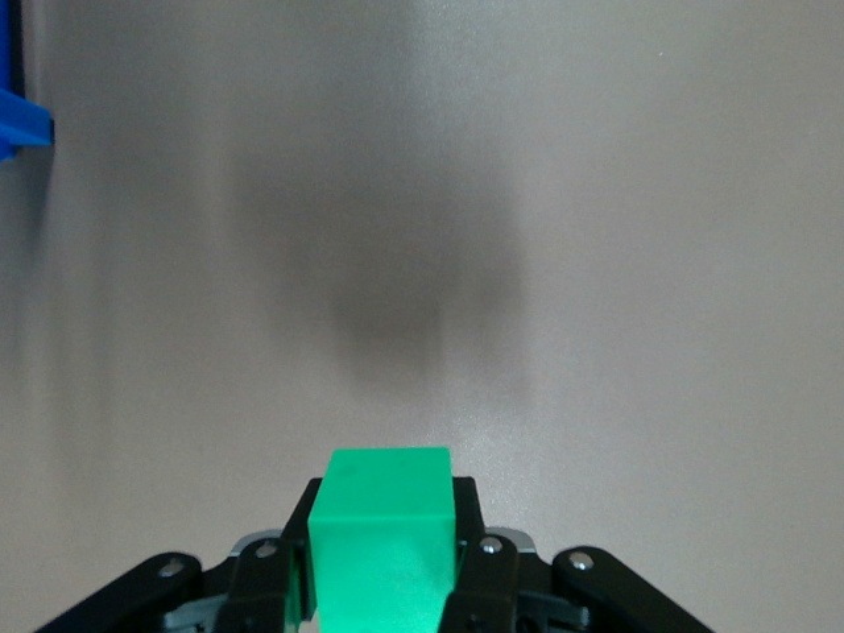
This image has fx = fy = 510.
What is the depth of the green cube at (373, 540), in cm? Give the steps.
Real size ≈ 3.4 cm
Opposite edges: (310, 542), (455, 539)
Size in pixels = sqrt((455 - 310)^2 + (542 - 539)^2) = 145 px
Depth = focal length * real size / size in pixels = 510 * 3.4 / 145 = 12.0 cm
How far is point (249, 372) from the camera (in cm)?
25.3
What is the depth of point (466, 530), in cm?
12.5
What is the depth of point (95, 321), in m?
0.256
